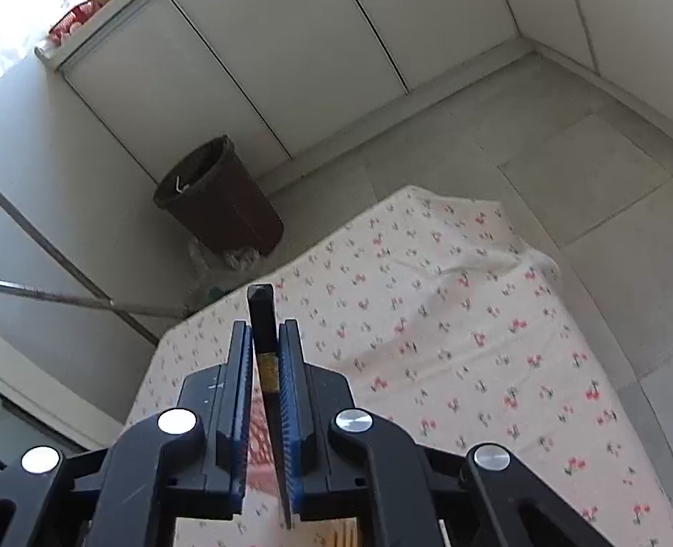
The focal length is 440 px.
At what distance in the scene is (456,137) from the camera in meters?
1.117

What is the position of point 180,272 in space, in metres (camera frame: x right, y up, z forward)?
(-0.442, 0.000, 1.211)

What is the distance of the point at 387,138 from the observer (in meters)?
1.282

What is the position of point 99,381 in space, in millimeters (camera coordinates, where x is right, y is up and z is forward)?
(-465, -230, 781)

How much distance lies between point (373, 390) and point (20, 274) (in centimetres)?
68.6

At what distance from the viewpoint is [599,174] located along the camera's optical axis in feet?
2.573

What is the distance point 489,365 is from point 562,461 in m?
0.124

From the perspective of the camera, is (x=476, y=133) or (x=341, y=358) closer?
(x=341, y=358)

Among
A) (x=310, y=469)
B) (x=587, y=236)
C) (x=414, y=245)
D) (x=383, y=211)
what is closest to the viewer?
(x=310, y=469)

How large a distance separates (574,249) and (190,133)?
1045 mm

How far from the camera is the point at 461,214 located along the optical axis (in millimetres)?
577

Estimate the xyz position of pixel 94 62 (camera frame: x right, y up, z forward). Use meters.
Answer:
(-0.663, 0.586, 0.994)

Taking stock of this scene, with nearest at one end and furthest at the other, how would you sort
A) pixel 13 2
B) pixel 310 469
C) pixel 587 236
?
pixel 310 469 < pixel 587 236 < pixel 13 2

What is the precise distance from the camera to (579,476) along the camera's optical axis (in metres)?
0.289

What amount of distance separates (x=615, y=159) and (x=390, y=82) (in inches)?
26.42

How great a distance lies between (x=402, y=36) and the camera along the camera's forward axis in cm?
108.5

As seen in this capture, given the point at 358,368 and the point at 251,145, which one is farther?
the point at 251,145

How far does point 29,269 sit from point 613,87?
132.9 centimetres

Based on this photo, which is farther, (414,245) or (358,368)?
(414,245)

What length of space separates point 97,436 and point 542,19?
1327 millimetres

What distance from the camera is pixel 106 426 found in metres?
0.618

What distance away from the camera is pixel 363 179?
1.212m

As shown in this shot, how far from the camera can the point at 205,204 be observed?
1.035 meters
